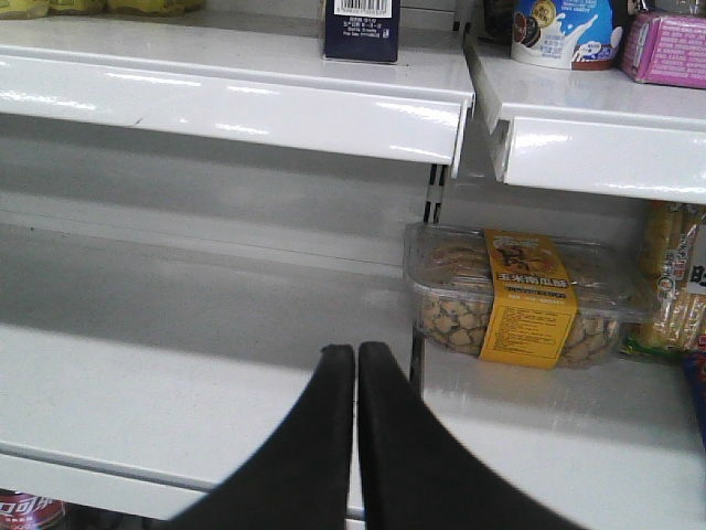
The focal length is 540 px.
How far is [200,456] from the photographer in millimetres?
426

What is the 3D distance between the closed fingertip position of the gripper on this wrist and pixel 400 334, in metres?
0.479

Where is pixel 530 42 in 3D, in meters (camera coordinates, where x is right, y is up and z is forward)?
(0.112, 0.133, 0.353)

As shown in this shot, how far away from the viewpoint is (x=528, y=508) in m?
0.061

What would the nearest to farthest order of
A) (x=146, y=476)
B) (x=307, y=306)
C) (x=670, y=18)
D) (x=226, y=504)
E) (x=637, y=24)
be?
(x=226, y=504) → (x=670, y=18) → (x=637, y=24) → (x=146, y=476) → (x=307, y=306)

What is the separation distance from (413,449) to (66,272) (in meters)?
0.683

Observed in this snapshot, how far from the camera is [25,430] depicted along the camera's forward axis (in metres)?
0.438

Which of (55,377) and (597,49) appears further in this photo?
(55,377)

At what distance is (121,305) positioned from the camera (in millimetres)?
604

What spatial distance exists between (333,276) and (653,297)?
351 mm

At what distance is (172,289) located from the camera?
2.089ft

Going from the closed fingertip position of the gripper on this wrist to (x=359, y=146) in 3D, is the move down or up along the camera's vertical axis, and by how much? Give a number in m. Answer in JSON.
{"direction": "up", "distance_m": 0.079}

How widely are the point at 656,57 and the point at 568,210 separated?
1.083 ft

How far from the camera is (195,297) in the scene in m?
0.626

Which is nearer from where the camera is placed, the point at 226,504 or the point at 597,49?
the point at 226,504

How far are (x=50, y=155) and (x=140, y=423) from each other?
1.377ft

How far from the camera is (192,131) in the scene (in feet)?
0.879

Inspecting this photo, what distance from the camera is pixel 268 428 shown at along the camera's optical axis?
0.456 m

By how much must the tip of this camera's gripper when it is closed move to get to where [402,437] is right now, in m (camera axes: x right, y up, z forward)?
(0.007, 0.003, -0.041)

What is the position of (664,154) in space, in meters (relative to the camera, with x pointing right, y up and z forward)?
(0.126, 0.038, 0.224)

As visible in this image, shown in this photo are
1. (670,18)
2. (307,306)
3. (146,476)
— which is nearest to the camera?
(670,18)

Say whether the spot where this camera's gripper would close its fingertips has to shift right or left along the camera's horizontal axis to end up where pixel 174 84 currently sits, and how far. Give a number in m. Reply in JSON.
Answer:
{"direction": "left", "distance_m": 0.088}

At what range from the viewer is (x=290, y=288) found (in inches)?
25.80

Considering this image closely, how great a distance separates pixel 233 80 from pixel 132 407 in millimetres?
326

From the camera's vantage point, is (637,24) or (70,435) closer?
(637,24)

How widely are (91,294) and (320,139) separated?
468 millimetres

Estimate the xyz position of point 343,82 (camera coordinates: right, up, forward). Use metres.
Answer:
(-0.006, 0.080, 0.263)
